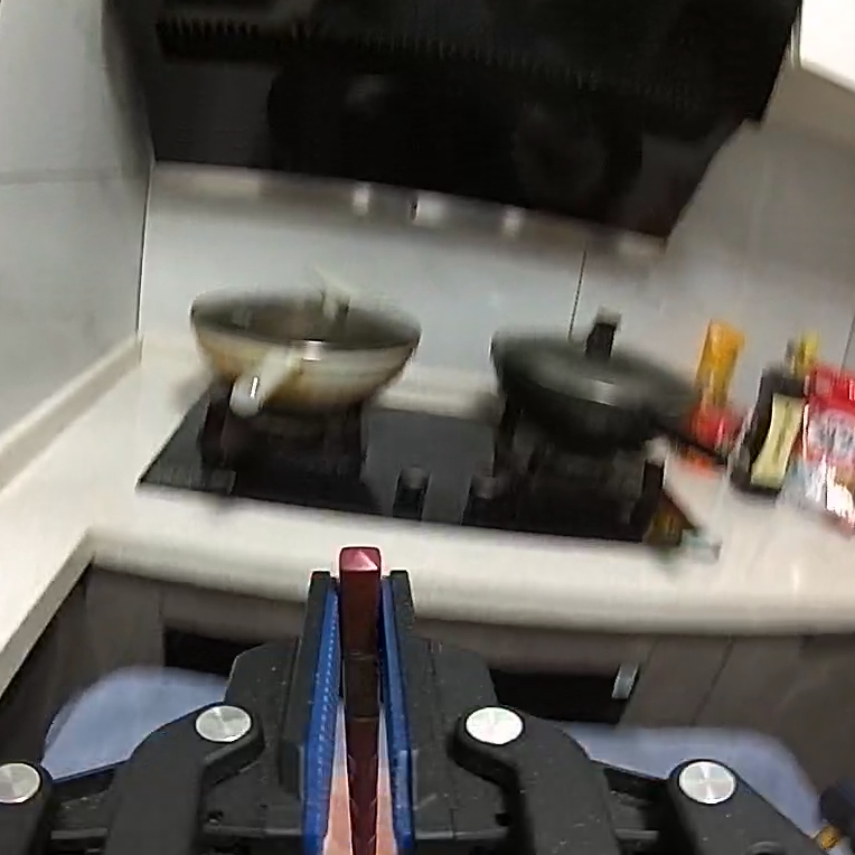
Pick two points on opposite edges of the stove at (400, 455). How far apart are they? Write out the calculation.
Real span ~ 71.3 cm
Opposite edges: (176, 431), (664, 485)
Span in pixels = sqrt((664 - 176)**2 + (485 - 431)**2) = 491 px
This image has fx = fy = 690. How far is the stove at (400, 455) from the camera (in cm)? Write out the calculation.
Depth = focal length * real span / span in pixels = 690 * 71.3 / 491 = 100.2 cm
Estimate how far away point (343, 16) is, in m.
0.765
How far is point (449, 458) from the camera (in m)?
1.027
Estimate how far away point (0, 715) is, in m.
0.524
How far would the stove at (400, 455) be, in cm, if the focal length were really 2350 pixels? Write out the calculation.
Depth = focal length * real span / span in pixels = 2350 * 71.3 / 491 = 341.3 cm
